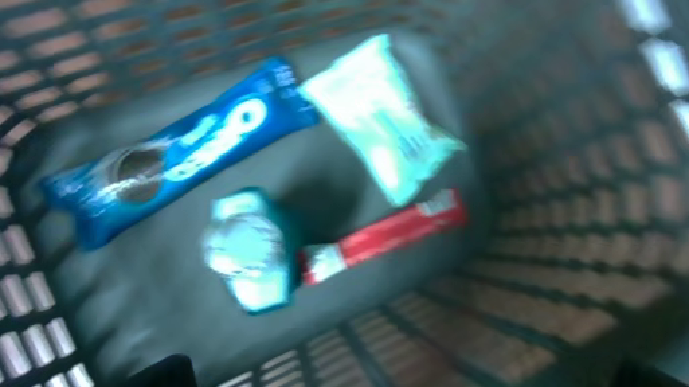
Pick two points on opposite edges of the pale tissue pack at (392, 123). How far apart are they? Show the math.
Actual size ≈ 12.9 cm
Opposite edges: (340, 58), (434, 174)
Apparent size = √((434 − 340)² + (174 − 58)²) = 149 px
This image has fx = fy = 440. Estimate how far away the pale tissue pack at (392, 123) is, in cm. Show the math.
Depth = focal length × actual size / apparent size = 440 × 12.9 / 149 = 38.1 cm
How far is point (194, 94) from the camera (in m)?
0.354
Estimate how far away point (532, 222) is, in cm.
35.9
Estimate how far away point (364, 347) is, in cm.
29.3
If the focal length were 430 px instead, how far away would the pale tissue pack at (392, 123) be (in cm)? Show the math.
Depth = focal length × actual size / apparent size = 430 × 12.9 / 149 = 37.2 cm
